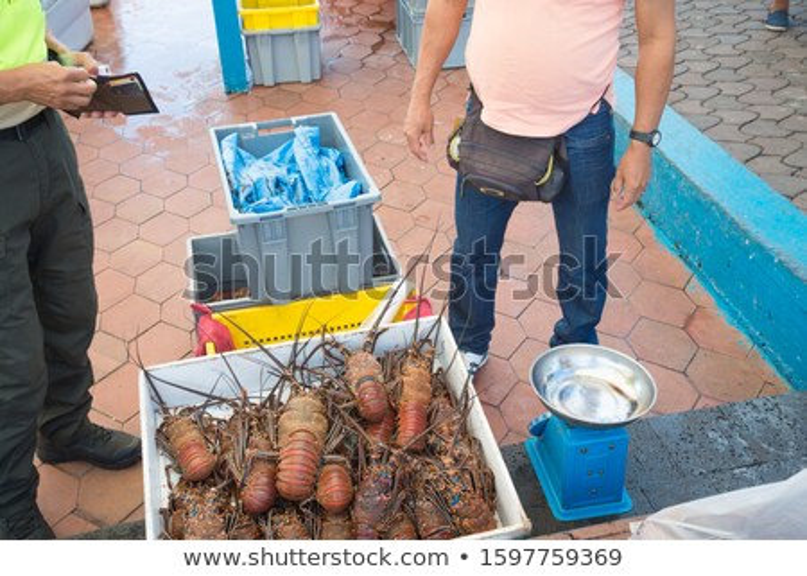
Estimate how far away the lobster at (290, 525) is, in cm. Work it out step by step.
Opposite edges: (271, 528), (307, 528)
True span: about 10.7 cm
Apparent span = 307 - 271 = 36 px
Focal length: about 740 px
Distance = focal length * true span / apparent span = 740 * 10.7 / 36 = 219.9 cm
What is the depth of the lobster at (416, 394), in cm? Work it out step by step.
Opposite edges: (419, 351), (408, 450)
True span: about 33.1 cm
Apparent span = sqrt((419 - 408)^2 + (450 - 351)^2) = 100 px
Distance = focal length * true span / apparent span = 740 * 33.1 / 100 = 244.9 cm
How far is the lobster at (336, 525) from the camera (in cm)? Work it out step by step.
Opposite edges: (320, 529), (353, 529)
True span: about 9.9 cm
Apparent span = 353 - 320 = 33 px
Distance = focal length * true span / apparent span = 740 * 9.9 / 33 = 222.0 cm
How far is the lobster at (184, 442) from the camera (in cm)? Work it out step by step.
Opposite edges: (170, 413), (206, 478)
True span: about 23.6 cm
Apparent span = sqrt((206 - 170)^2 + (478 - 413)^2) = 74 px
Distance = focal length * true span / apparent span = 740 * 23.6 / 74 = 236.0 cm
